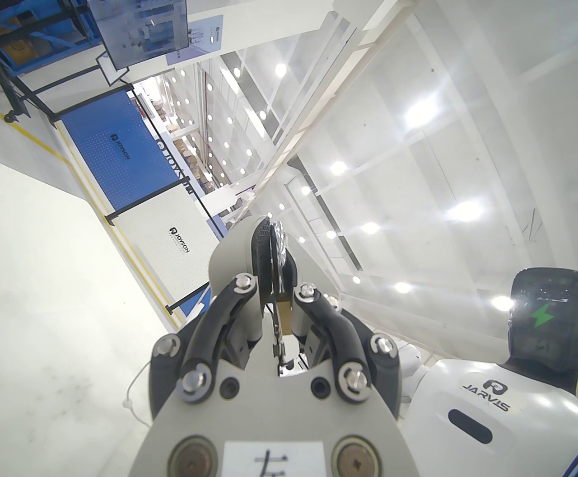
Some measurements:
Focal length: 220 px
farther target (the spot at column 459, row 169, the spot at column 359, row 215): the spot at column 359, row 215
the spot at column 137, row 180 camera distance: 7.3 ft
the spot at column 128, row 141 depth: 7.3 ft
viewer distance to the spot at column 414, row 232: 12.8 ft
the spot at column 322, row 257 vs the spot at column 489, row 181 farther: the spot at column 322, row 257
the spot at column 489, row 181 to the spot at column 459, row 169 straight line: 1.2 ft
